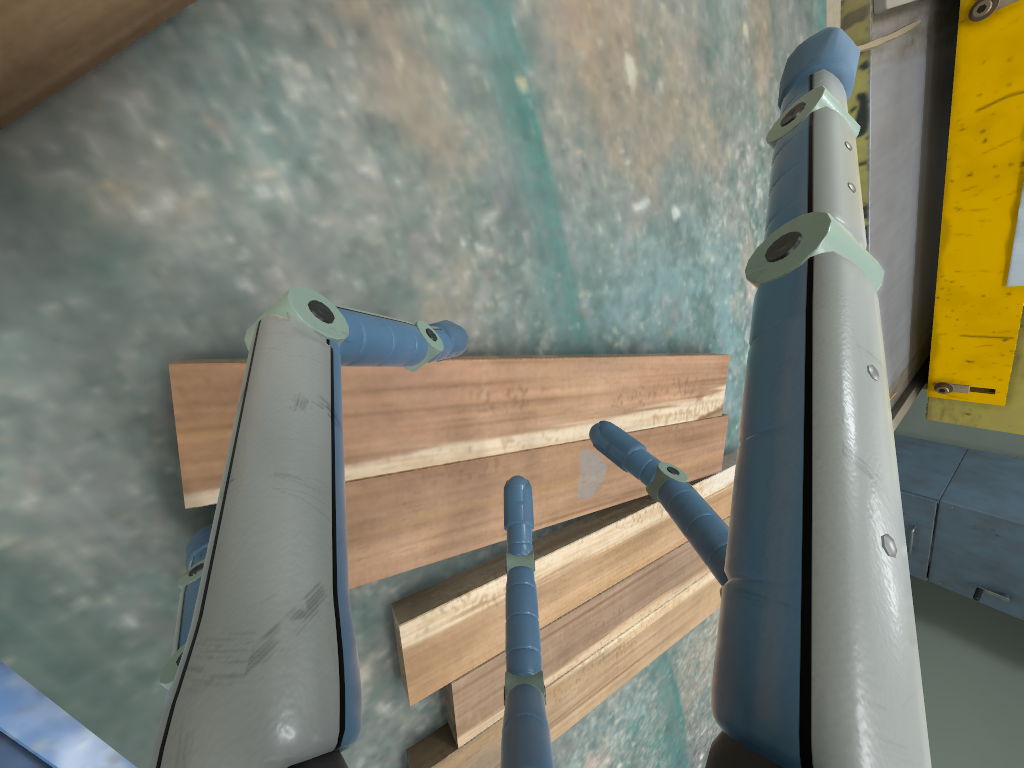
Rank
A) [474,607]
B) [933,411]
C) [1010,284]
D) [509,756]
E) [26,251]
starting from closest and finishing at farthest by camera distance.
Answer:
1. [509,756]
2. [26,251]
3. [474,607]
4. [1010,284]
5. [933,411]

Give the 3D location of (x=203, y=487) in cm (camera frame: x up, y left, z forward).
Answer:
(-4.3, 12.9, 15.1)

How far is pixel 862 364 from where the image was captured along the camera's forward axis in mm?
45

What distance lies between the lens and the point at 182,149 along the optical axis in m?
0.146

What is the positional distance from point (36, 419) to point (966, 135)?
98.9 cm

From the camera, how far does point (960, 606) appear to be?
259.0 centimetres

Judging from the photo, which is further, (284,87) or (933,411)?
(933,411)

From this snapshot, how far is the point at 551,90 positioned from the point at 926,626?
4179 millimetres

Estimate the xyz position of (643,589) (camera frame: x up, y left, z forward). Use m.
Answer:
(-0.189, -0.121, 0.331)

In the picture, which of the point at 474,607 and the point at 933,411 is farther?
the point at 933,411

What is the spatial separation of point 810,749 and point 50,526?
0.784 ft

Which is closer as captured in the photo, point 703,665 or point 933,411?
point 703,665

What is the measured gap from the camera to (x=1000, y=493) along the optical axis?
2.089 meters

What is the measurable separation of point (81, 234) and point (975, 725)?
4.009 meters

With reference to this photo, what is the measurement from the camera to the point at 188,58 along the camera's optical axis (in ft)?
0.470

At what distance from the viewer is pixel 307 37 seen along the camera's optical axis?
0.529ft

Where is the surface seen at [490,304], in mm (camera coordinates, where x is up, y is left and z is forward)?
(50, 14, 228)

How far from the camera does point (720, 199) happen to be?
1.092ft

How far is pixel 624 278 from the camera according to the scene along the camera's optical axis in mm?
285

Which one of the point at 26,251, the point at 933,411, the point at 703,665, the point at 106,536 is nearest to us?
the point at 26,251

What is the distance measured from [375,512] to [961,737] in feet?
12.432

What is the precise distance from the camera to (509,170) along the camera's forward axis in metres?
0.221

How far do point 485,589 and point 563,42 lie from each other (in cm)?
35.3
